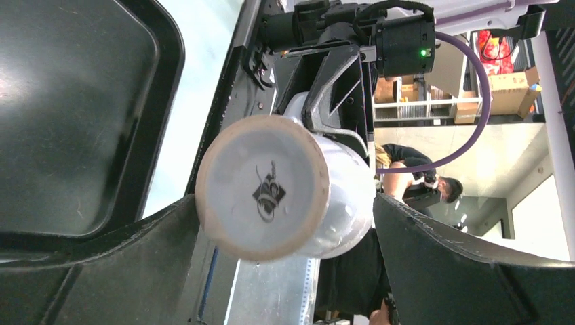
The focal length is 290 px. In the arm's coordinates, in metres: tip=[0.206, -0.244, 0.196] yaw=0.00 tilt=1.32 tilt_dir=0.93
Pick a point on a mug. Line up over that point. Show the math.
Mug: at (286, 189)
Spot straight below the gripper: (286, 200)
Offset right in the picture ≈ -0.026 m
Offset up in the picture ≈ 0.008 m
Picture right, in the arm's axes = (cos(yaw), sin(yaw)) = (cos(0.00), sin(0.00)) = (1.000, 0.000)
Picture up, in the arm's axes = (-sin(yaw), cos(yaw)) = (0.000, 1.000)
Move = offset right × picture right + offset up × picture up = -0.026 × (1.000, 0.000) + 0.008 × (0.000, 1.000) = (-0.026, 0.008) m
Target = tip + move = (0.206, -0.244) + (-0.026, 0.008) = (0.180, -0.236) m
Length of the move = √((-0.026)² + 0.008²) = 0.027 m
Lined up already (within 0.02 m)? 0.027 ≥ 0.02, so no
